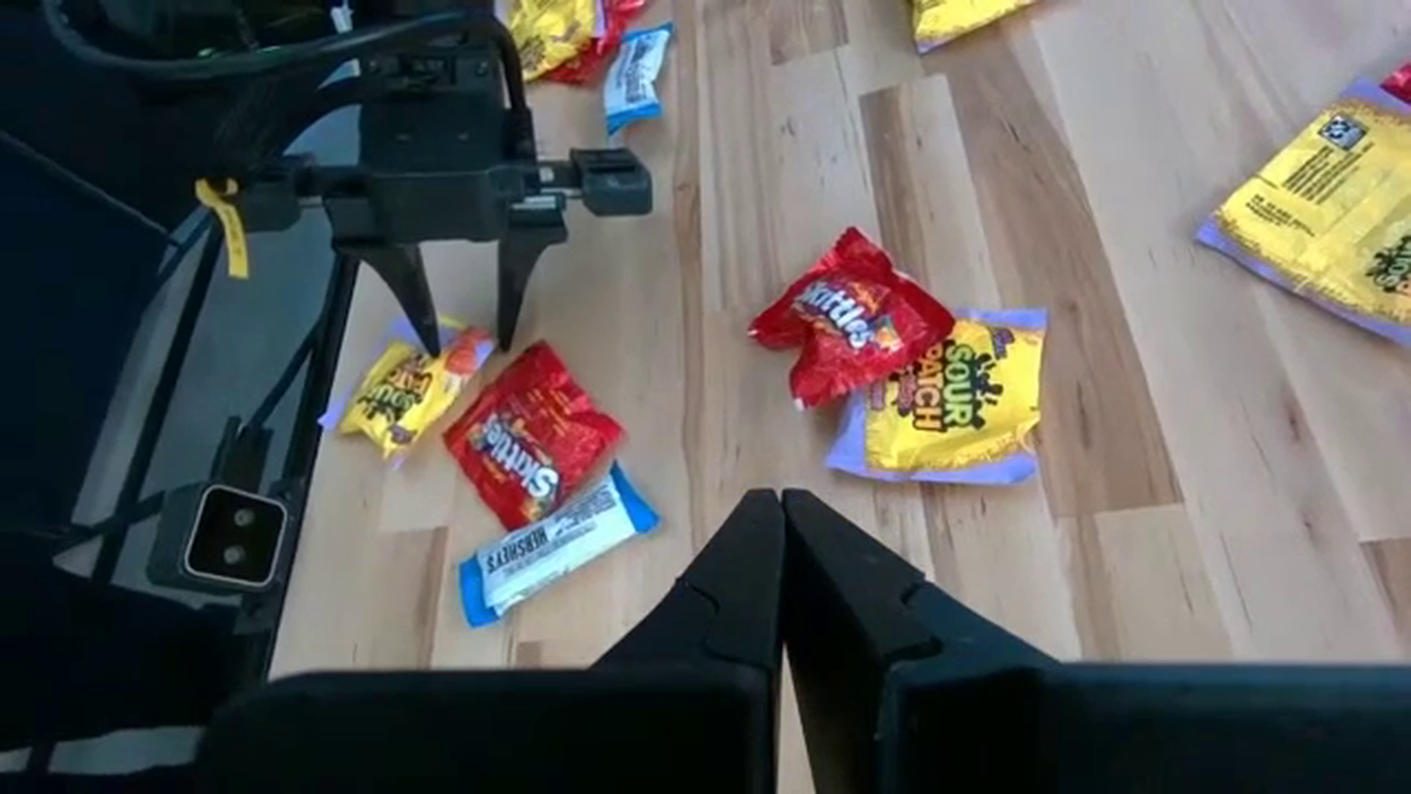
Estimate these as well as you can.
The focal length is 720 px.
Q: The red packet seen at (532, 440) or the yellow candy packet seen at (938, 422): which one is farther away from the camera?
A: red packet
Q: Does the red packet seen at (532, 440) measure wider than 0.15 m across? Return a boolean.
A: False
